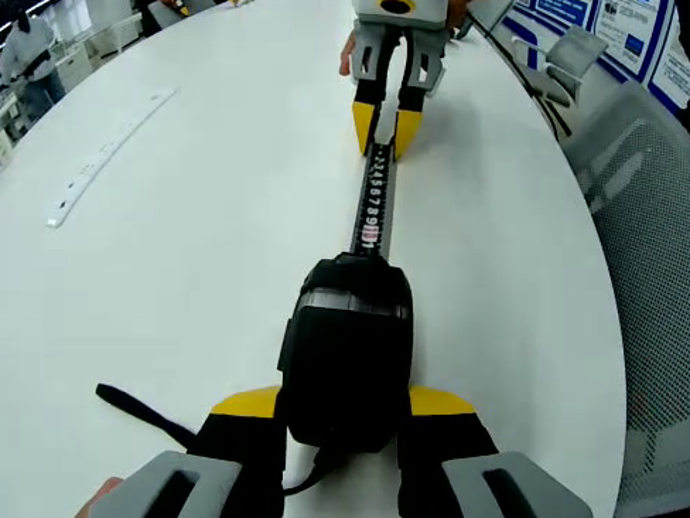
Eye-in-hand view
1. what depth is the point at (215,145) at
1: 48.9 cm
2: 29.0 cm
2: 29.0 cm
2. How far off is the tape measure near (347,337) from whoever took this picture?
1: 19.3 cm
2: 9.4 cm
2: 9.4 cm
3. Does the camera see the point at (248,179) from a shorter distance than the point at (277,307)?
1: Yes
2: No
2: No
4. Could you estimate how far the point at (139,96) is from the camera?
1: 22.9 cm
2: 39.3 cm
2: 39.3 cm
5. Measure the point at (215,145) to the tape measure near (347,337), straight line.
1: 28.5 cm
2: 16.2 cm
1: 28.5 cm
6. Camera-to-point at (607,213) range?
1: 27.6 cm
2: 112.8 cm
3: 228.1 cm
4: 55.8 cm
1: 27.6 cm
